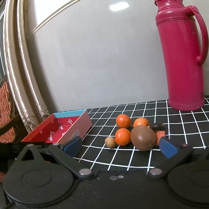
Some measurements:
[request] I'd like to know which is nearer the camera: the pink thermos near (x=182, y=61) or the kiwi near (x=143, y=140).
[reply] The kiwi.
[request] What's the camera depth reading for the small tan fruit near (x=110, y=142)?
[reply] 26.6 centimetres.
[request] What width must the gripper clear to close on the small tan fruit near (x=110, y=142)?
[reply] 2.4 centimetres.
